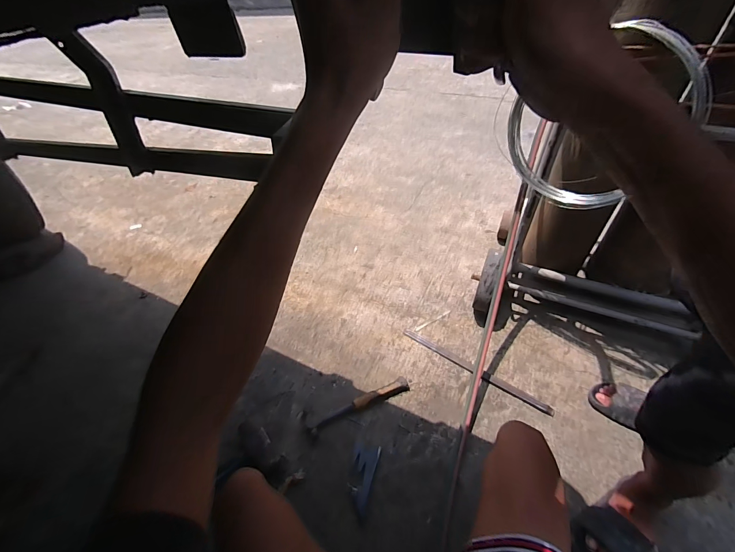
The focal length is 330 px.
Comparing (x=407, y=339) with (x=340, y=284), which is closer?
(x=407, y=339)

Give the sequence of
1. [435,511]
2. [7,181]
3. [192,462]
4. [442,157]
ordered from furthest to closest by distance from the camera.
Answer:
[442,157]
[7,181]
[435,511]
[192,462]

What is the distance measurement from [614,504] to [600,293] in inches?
25.21

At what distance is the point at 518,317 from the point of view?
1.24 meters

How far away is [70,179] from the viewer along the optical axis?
6.579 feet

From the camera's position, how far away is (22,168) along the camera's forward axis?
2002 mm

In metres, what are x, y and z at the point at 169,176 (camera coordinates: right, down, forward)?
(-1.203, -0.606, 2.034)

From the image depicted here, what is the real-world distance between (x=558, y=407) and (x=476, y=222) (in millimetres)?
925

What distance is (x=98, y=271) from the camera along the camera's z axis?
148.6 cm

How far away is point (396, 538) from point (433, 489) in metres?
0.14

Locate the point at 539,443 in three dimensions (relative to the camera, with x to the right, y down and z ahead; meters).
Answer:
(0.350, 0.339, 0.679)

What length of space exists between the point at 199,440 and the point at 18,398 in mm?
1298

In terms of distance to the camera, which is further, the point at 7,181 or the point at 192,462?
the point at 7,181

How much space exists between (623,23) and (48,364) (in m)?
1.90

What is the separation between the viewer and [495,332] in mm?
1216

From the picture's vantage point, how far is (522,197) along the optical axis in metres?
1.01

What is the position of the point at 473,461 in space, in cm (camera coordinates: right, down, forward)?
(28.4, 49.4, 89.3)

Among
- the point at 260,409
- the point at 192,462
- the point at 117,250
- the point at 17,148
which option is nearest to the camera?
the point at 192,462

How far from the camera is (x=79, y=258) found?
5.061 ft

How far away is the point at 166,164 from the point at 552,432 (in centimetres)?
127.3

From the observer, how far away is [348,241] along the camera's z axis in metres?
1.58

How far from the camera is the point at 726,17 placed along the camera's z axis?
0.70 metres

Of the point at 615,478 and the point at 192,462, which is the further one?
the point at 615,478
